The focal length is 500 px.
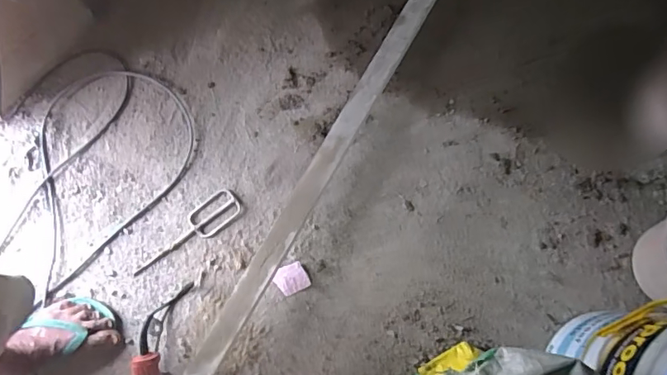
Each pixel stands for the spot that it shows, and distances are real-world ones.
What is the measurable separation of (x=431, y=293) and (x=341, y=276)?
179 millimetres

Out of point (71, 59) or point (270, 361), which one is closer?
point (270, 361)

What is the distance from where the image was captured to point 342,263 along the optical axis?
972 millimetres

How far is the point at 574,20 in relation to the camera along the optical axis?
3.408ft

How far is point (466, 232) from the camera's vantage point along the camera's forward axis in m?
0.990

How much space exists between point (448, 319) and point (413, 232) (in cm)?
17.9

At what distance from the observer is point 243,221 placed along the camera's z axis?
99.1cm

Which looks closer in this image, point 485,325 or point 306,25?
point 485,325

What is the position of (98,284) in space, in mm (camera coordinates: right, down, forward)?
(-451, 186, 961)

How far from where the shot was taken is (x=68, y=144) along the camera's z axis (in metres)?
1.011

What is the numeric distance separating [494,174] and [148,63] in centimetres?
75.3

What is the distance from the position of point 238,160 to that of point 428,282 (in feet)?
1.469

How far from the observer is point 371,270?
3.180 ft

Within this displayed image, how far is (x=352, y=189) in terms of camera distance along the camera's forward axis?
1.006 m

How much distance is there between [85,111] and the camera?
1.028 m

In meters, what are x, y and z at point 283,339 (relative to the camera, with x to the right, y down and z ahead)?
(-0.094, 0.285, 0.941)

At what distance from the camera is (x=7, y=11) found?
0.823m

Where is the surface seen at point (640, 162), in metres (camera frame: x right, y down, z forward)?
(0.629, -0.052, 1.027)

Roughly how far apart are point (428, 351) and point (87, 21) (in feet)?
3.077

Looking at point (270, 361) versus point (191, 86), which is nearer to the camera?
point (270, 361)

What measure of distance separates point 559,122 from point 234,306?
0.747m
